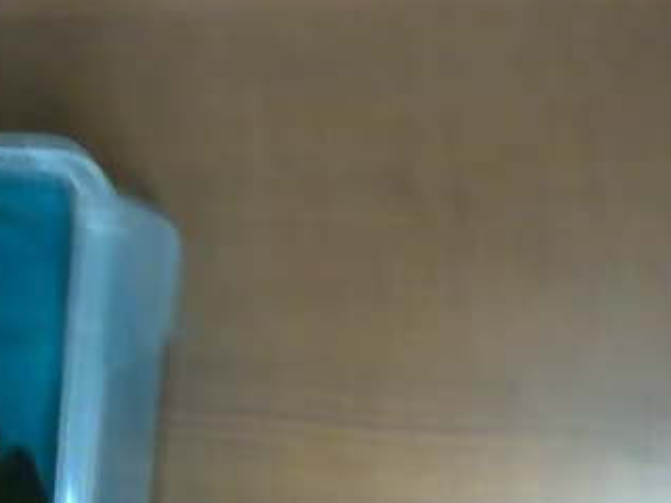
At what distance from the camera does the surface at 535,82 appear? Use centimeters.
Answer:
Its depth is about 40.7 cm.
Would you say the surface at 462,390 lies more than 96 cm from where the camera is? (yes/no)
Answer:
No.
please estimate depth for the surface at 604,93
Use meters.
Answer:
Roughly 0.401 m from the viewpoint.
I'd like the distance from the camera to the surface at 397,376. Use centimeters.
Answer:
Estimated at 41.2 cm.
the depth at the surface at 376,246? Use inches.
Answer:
16.4 in or so.
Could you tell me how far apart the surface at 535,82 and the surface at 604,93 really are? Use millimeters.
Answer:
Looks like 42 mm.
